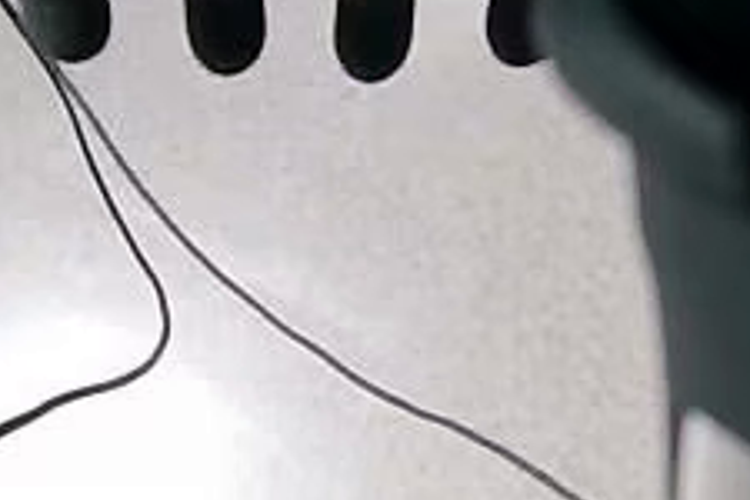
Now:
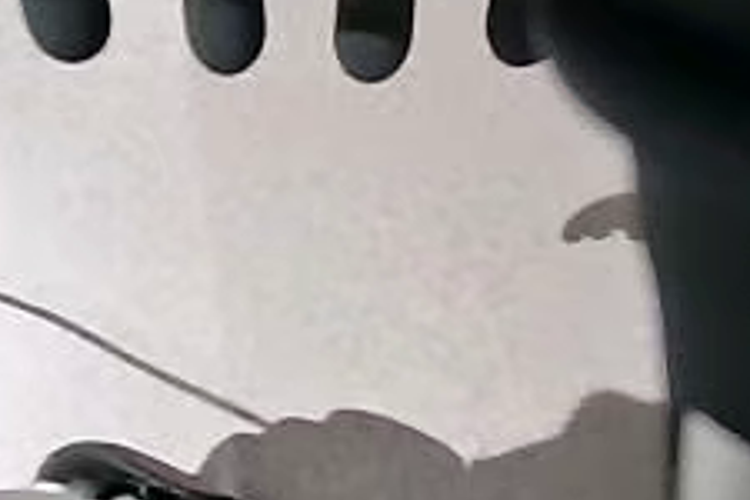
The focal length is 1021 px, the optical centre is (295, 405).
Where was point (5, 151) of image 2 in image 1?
[472, 291]
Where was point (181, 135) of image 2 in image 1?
[647, 278]
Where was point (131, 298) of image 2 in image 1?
[589, 437]
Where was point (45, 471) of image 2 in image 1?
out of view
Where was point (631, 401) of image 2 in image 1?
out of view
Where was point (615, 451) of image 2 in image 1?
out of view
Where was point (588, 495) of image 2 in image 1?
out of view
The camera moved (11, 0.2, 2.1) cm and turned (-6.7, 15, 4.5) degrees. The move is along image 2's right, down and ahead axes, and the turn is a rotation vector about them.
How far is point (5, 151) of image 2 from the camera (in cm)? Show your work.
Match in image 1: (472, 291)
Lens distortion: small
With the camera's turn undone = (472, 291) rotated by (6.7, -15, -4.5) degrees = (189, 166)
Disparity in x = 189 − 5 = 184 px
Pixels from centre = 189 − 295 = -106 px
Depth = (focal length × move right − pixels from centre × move ahead) ÷ disparity = (1021 × 11 − (-106) × 2.1) ÷ 184 = (11231 − (-222.6)) ÷ 184 = 11453.6 ÷ 184 = 62.2 cm
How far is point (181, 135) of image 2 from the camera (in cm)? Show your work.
Match in image 1: (647, 278)
Lens distortion: small
With the camera's turn undone = (647, 278) rotated by (6.7, -15, -4.5) degrees = (356, 147)
Disparity in x = 356 − 181 = 175 px
Pixels from centre = 356 − 295 = 61 px
Depth = (focal length × move right − pixels from centre × move ahead) ÷ disparity = (1021 × 11 − 61 × 2.1) ÷ 175 = (11231 − 128.1) ÷ 175 = 11102.9 ÷ 175 = 63.4 cm
